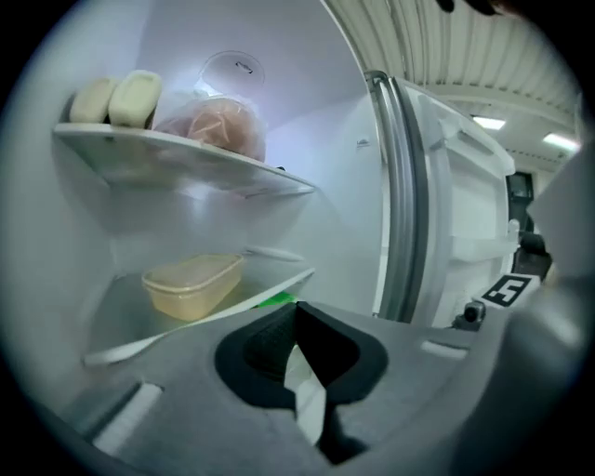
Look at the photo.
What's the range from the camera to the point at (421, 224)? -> 202 millimetres
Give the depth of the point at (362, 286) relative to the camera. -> 277 millimetres
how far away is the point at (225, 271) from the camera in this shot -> 192 millimetres
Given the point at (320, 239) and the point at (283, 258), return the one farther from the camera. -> the point at (283, 258)
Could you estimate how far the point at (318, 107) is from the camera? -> 275 millimetres
